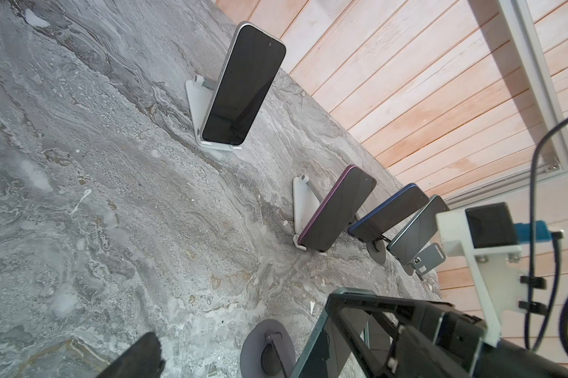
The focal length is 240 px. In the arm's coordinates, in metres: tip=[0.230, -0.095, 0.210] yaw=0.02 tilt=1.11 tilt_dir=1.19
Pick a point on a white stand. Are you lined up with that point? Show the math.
White stand: pixel (200, 86)
Spot straight below the gripper: (143, 349)
Error right in the image ≈ -0.003 m
Error up in the image ≈ 0.336 m
Image right, in the arm's axes = (cos(yaw), sin(yaw)) = (cos(0.02), sin(0.02)) = (1.000, 0.020)
Image up, in the arm's axes = (-sin(yaw), cos(yaw)) = (-0.020, 1.000)
Move = error right × image right + error up × image up = -0.003 × (1.000, 0.020) + 0.336 × (-0.020, 1.000) = (-0.010, 0.336) m
Goal = tip + move = (0.230, -0.095) + (-0.010, 0.336) = (0.220, 0.241) m
Distance to move = √((-0.010)² + 0.336²) = 0.336 m
Lined up (within 0.02 m)? 0.336 ≥ 0.02, so no
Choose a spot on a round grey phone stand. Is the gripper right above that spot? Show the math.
Round grey phone stand: pixel (267, 356)
Spot straight below the gripper: (143, 349)
Error right in the image ≈ 0.145 m
Error up in the image ≈ -0.008 m
Image right, in the arm's axes = (cos(yaw), sin(yaw)) = (cos(0.02), sin(0.02)) = (1.000, 0.020)
Image up, in the arm's axes = (-sin(yaw), cos(yaw)) = (-0.020, 1.000)
Move = error right × image right + error up × image up = 0.145 × (1.000, 0.020) + (-0.008) × (-0.020, 1.000) = (0.145, -0.005) m
Goal = tip + move = (0.230, -0.095) + (0.145, -0.005) = (0.375, -0.100) m
Distance to move = √(0.145² + (-0.005)²) = 0.145 m
Lined up (within 0.02 m)? 0.145 ≥ 0.02, so no
